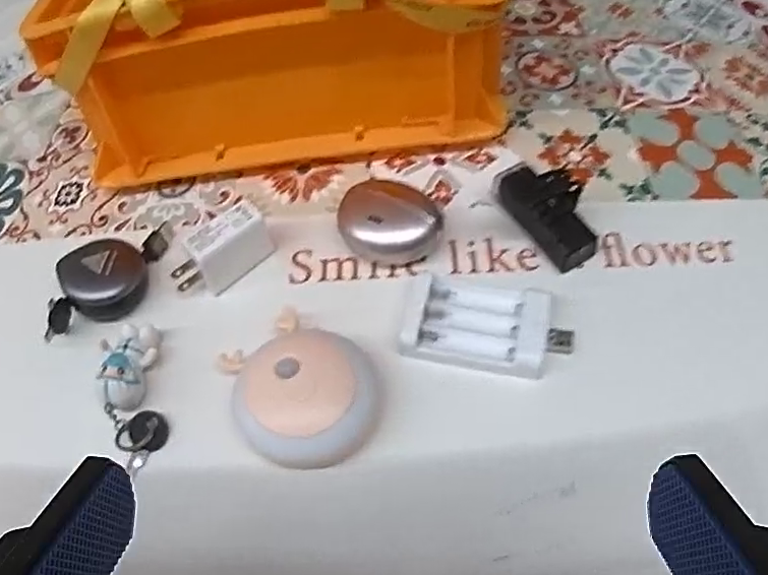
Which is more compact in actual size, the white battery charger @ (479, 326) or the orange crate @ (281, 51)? the white battery charger
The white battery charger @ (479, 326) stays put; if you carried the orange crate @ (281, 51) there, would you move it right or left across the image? right
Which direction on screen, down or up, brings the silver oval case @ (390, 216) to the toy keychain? down
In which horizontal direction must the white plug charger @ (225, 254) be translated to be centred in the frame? right
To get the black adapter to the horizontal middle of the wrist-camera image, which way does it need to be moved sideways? left
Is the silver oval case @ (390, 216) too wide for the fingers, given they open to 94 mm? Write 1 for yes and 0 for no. 0
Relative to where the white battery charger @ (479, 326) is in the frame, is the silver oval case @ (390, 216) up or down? up
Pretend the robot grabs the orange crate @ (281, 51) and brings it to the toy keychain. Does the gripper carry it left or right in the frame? left
